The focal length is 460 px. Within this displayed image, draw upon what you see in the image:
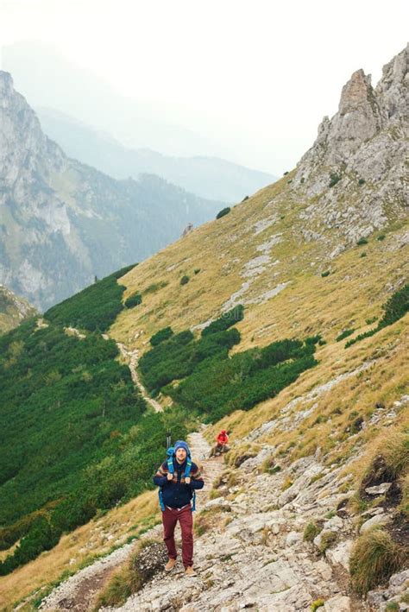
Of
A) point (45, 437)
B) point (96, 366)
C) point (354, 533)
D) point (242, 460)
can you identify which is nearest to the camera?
point (354, 533)

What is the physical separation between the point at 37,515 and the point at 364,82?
65.6 m

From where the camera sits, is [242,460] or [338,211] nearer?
[242,460]

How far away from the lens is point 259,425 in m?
22.4

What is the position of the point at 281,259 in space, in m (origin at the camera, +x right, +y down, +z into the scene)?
(9.46, -5.71, 56.03)

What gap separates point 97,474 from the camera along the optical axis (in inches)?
1054

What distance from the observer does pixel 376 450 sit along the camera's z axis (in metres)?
10.8

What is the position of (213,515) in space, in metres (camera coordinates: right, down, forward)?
(0.27, 6.35, 13.86)

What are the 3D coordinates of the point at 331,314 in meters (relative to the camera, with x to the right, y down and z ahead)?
(9.85, 0.67, 35.38)

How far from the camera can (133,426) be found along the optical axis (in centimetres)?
3397

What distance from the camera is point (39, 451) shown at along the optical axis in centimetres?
3938

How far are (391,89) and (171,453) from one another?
66133mm

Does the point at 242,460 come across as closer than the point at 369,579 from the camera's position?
No

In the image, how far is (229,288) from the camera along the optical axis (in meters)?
56.6

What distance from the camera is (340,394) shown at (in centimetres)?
1817

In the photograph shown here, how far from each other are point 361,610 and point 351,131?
64.2 m

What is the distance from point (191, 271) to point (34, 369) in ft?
84.0

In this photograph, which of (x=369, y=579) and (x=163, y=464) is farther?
(x=163, y=464)

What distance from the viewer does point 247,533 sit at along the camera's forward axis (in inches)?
465

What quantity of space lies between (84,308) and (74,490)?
55289 mm

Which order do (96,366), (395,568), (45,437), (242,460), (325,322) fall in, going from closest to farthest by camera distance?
(395,568) → (242,460) → (325,322) → (45,437) → (96,366)

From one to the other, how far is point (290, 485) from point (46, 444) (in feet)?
102

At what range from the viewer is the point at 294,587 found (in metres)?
8.70
